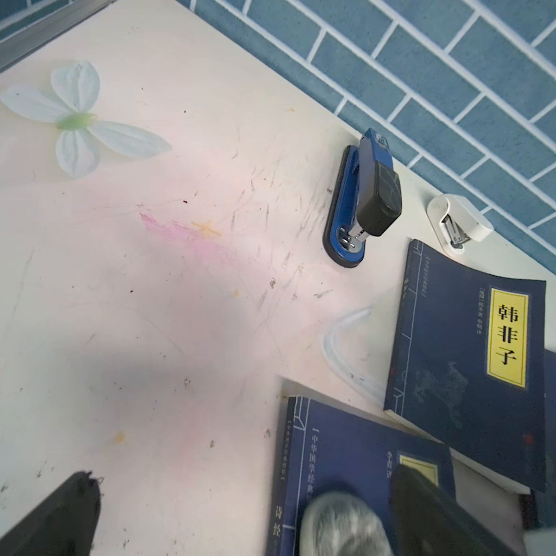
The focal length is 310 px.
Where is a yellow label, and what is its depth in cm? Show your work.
Position in the image: (508, 323)
Endpoints: (505, 381), (509, 291)
Size in the image = sqrt((509 - 505)^2 + (381 - 291)^2) = 90 px
True size ≈ 8.5 cm
Depth = focal length * true size / size in the image = 310 * 8.5 / 90 = 29.3 cm
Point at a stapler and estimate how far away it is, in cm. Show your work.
Position in the image: (458, 223)
Endpoints: (438, 196), (469, 240)
Size in the image = sqrt((469 - 438)^2 + (240 - 196)^2) = 54 px
True size ≈ 5.6 cm
Depth = focal length * true size / size in the image = 310 * 5.6 / 54 = 32.1 cm
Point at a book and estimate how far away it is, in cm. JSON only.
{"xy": [464, 385], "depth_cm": 26.0}
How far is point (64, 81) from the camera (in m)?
0.252
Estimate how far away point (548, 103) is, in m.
0.329
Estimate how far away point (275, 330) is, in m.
0.231
